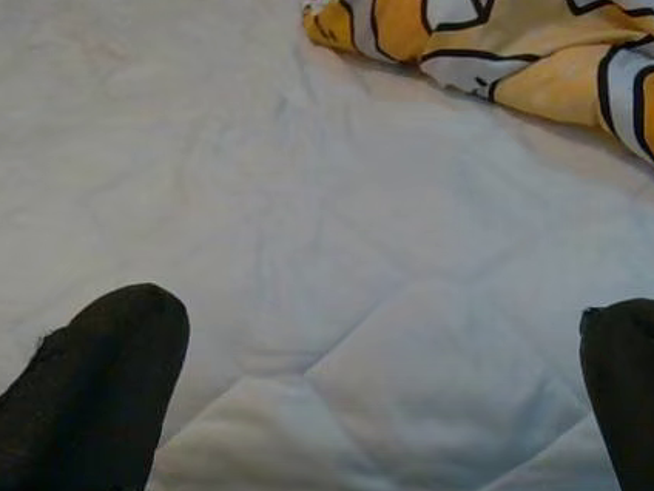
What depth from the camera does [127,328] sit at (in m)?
0.083

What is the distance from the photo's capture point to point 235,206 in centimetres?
44.3

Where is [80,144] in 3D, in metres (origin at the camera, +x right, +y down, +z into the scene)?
(-0.210, -0.086, 0.547)

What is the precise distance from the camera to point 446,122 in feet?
1.556

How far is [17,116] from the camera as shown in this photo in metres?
0.610

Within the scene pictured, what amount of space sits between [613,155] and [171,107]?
367mm

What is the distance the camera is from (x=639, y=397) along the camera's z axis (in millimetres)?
82

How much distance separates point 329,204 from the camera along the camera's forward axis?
42.6cm

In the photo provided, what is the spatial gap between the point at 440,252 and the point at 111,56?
0.472 meters

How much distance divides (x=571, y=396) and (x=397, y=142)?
0.224 metres

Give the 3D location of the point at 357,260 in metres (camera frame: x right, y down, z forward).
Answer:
(0.019, 0.010, 0.386)

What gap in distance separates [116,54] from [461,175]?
43.4cm

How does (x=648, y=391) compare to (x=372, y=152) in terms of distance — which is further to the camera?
(x=372, y=152)

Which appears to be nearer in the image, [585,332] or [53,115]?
[585,332]

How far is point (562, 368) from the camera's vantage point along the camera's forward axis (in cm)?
32.5

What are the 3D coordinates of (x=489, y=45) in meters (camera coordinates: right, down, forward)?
(0.115, -0.141, 0.452)

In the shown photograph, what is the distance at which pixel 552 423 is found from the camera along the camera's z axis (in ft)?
1.055

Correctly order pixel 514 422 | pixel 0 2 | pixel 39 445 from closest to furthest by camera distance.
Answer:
pixel 39 445, pixel 514 422, pixel 0 2

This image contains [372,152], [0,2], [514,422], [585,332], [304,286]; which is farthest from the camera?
[0,2]

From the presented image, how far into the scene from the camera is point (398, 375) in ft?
1.118

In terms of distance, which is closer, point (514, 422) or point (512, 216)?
point (514, 422)

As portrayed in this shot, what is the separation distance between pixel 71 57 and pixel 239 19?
18.8cm

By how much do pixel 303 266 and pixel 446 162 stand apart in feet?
0.425
